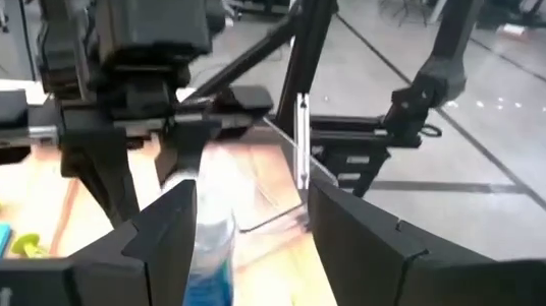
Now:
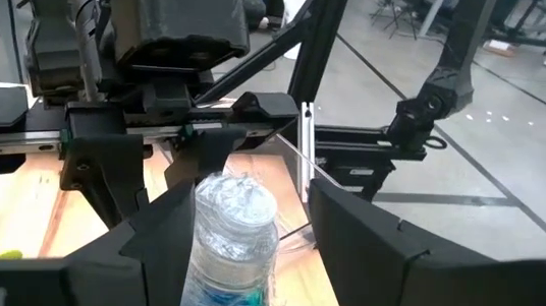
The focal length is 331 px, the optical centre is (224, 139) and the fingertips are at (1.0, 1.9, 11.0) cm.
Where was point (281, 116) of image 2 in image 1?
[256, 107]
